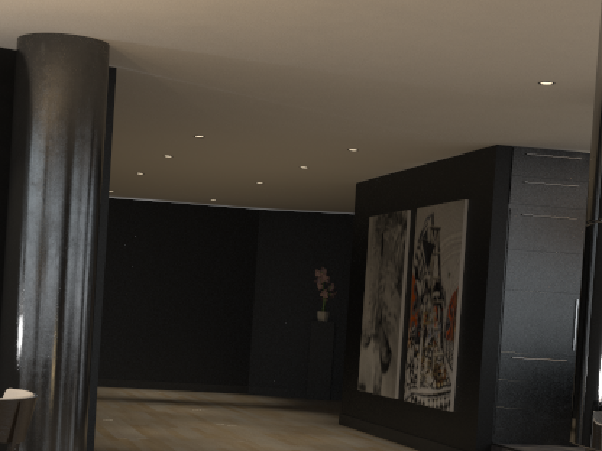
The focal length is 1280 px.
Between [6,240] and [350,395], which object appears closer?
[6,240]

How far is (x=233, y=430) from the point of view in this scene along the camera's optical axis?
1282 cm

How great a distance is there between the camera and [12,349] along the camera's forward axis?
733 cm

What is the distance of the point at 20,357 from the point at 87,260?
0.69m

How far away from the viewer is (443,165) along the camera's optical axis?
39.8 ft

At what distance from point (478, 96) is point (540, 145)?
7.56 feet

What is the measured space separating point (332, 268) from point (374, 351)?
5461 mm

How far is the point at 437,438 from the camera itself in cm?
1166

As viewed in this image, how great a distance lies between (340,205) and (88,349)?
34.1 feet

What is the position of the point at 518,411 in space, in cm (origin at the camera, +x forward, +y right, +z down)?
(1095, 184, 158)

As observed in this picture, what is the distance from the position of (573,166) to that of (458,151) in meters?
1.01

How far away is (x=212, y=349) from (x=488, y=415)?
8245 millimetres

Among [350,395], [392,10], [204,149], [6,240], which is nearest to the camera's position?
[392,10]

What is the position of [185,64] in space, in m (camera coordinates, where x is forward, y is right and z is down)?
(8.19, -0.73, -1.01)

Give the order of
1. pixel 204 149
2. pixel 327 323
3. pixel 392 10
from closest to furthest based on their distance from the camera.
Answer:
pixel 392 10
pixel 204 149
pixel 327 323

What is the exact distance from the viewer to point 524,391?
432 inches

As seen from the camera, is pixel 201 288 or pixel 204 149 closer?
pixel 204 149

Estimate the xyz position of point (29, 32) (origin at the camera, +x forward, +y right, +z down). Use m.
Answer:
(7.44, -1.57, -1.12)

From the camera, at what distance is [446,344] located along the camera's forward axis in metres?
11.6

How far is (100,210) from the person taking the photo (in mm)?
8288

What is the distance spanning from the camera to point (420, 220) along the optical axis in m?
12.5

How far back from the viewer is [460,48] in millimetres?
7372
